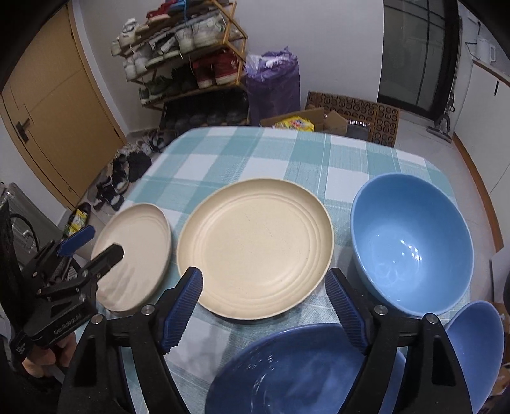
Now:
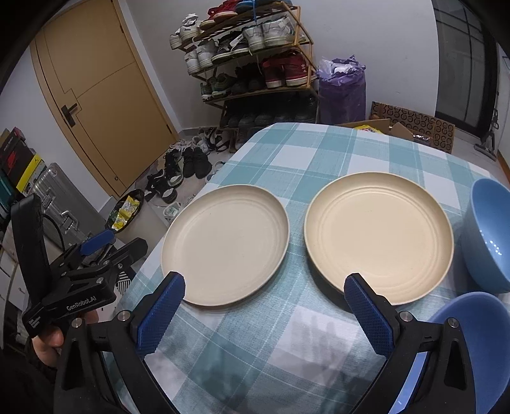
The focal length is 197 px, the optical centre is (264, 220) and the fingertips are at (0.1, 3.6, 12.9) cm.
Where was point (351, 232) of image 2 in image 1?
[226, 245]
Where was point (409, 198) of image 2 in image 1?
[293, 201]
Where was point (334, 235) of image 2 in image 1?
[209, 248]
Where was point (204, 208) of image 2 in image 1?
[119, 227]
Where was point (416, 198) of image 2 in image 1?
[301, 201]
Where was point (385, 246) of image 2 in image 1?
[258, 257]
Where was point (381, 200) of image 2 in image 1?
[264, 206]
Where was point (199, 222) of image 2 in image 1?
[115, 239]
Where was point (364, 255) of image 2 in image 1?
[236, 268]
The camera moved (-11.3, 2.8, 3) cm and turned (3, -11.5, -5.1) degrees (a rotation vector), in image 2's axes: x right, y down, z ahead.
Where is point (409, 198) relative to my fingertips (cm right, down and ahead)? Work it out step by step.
Match in image 1: (293, 201)
Lens distortion: too large to triangulate
Depth by eye ≈ 22.2 cm
Right of the camera ≈ 20.7 cm
Down from the camera ≈ -3.2 cm
Offset = (right, down, depth) - fingertips = (20.7, -3.2, 22.2) - (0.1, 3.6, 12.9) = (20.6, -6.8, 9.3) cm
If I closed now, would that point be between the fingertips? no
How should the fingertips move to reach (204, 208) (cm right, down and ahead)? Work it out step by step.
Match in image 1: (119, 227)
Lens distortion: too large to triangulate
Depth by eye ≈ 32.4 cm
Right of the camera ≈ -10.2 cm
Down from the camera ≈ -2.0 cm
Offset = (right, down, depth) - fingertips = (-10.2, -2.0, 32.4) - (0.1, 3.6, 12.9) = (-10.3, -5.6, 19.5) cm
If I closed now, would that point be between the fingertips? no
